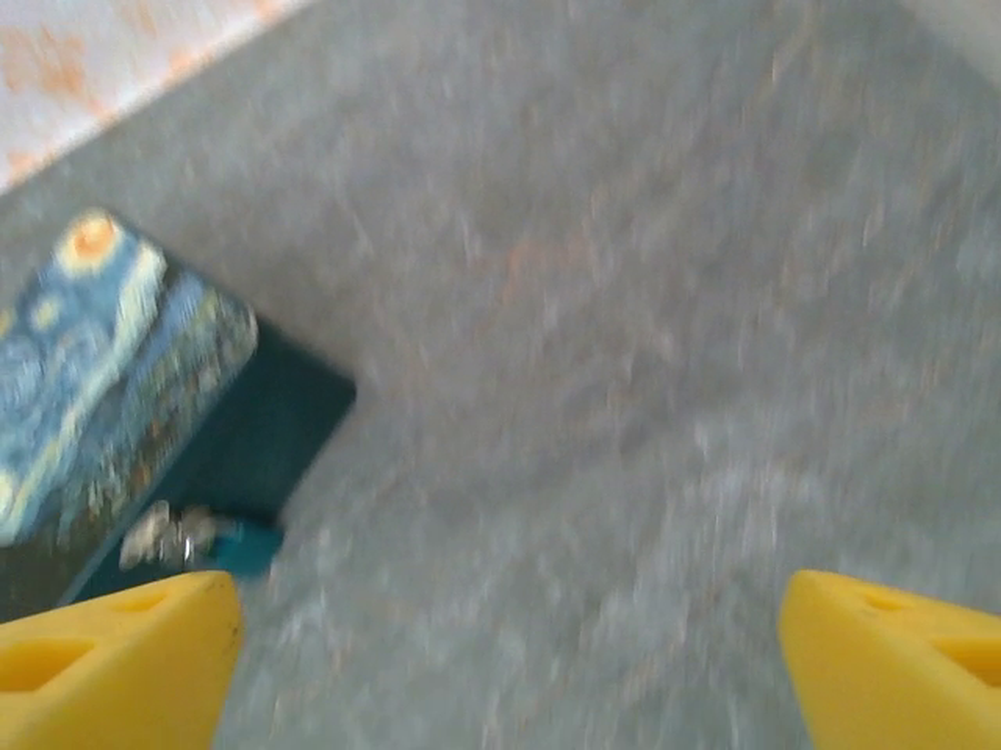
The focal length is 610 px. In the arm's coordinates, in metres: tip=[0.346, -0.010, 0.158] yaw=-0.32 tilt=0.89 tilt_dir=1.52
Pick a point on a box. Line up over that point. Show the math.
Box: at (110, 367)
Where the gripper would land: (635, 611)
Gap right in the image ≈ -0.181 m
Gap up in the image ≈ 0.088 m
Image right, in the arm's axes = (cos(yaw), sin(yaw)) = (cos(-0.32), sin(-0.32)) = (0.949, -0.315)
Image up, in the arm's axes = (-sin(yaw), cos(yaw)) = (0.315, 0.949)
Move = gap right · image right + gap up · image up = -0.181 · (0.949, -0.315) + 0.088 · (0.315, 0.949) = (-0.144, 0.141) m
Goal = tip + move = (0.346, -0.010) + (-0.144, 0.141) = (0.202, 0.131) m
Distance to move = √((-0.144)² + 0.141²) = 0.202 m
Lined up before moving (within 0.02 m)? 0.202 ≥ 0.02, so no
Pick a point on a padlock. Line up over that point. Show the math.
Padlock: at (200, 538)
Where the gripper would land: (635, 611)
Gap right in the image ≈ -0.159 m
Gap up in the image ≈ 0.027 m
Image right, in the arm's axes = (cos(yaw), sin(yaw)) = (cos(-0.32), sin(-0.32)) = (0.949, -0.315)
Image up, in the arm's axes = (-sin(yaw), cos(yaw)) = (0.315, 0.949)
Move = gap right · image right + gap up · image up = -0.159 · (0.949, -0.315) + 0.027 · (0.315, 0.949) = (-0.142, 0.076) m
Goal = tip + move = (0.346, -0.010) + (-0.142, 0.076) = (0.204, 0.066) m
Distance to move = √((-0.142)² + 0.076²) = 0.161 m
Lined up before moving (within 0.02 m)? 0.161 ≥ 0.02, so no
